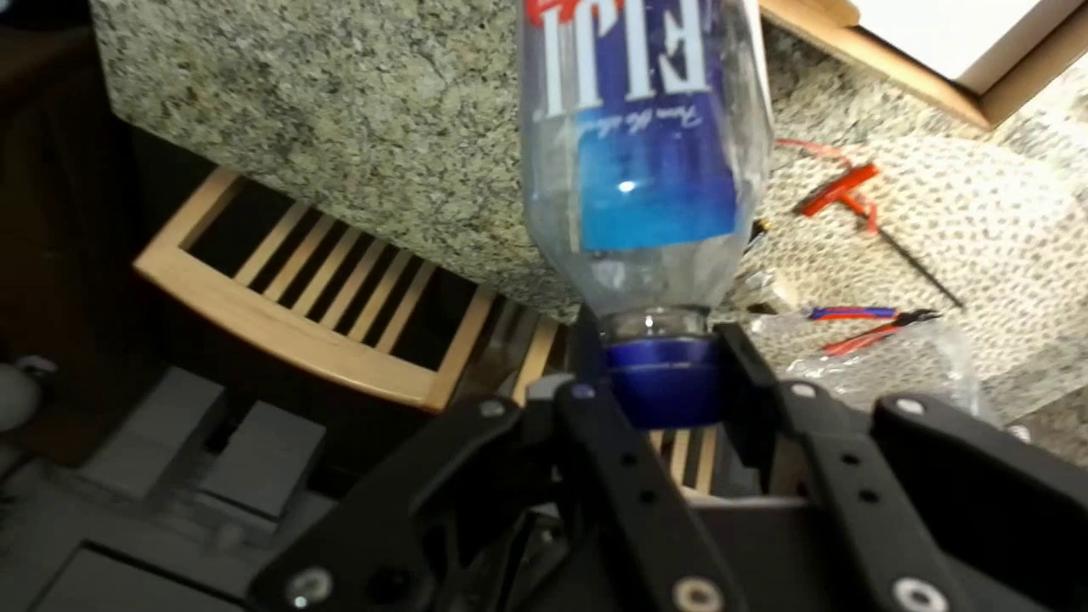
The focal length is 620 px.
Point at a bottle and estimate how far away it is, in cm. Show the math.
Pixel: (643, 73)
Edge pixels: (525, 214), (753, 211)
Span in pixels = √((753 - 525)² + (214 - 211)²) = 228 px
Real span ≈ 5.7 cm
Distance = focal length × real span / span in pixels = 620 × 5.7 / 228 = 15.5 cm
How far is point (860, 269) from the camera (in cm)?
62.1
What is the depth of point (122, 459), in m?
2.64
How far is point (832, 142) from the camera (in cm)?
53.2
